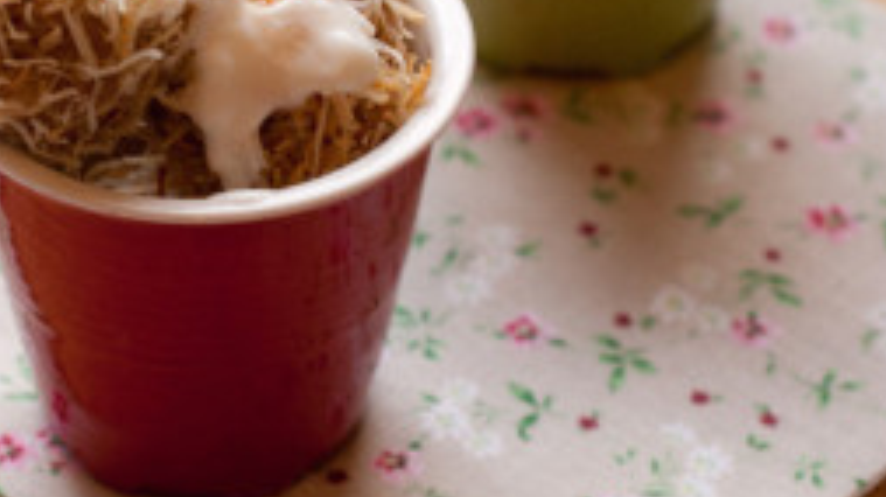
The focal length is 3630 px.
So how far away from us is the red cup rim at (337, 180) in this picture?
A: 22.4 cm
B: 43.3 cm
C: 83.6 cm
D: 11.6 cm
B
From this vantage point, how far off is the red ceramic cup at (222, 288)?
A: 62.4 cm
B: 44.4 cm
B
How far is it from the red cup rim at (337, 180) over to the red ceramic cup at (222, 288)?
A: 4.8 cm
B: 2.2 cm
B
